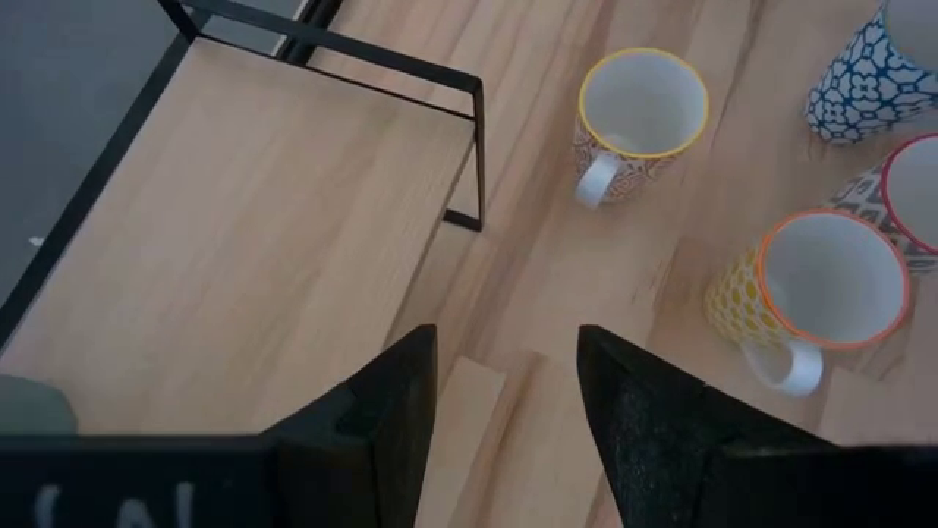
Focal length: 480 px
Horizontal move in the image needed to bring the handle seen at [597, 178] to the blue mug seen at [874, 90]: right.
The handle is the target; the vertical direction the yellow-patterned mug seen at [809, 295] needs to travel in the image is up.
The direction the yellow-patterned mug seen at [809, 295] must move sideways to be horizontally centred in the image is left.
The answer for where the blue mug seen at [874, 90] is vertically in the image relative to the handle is up.
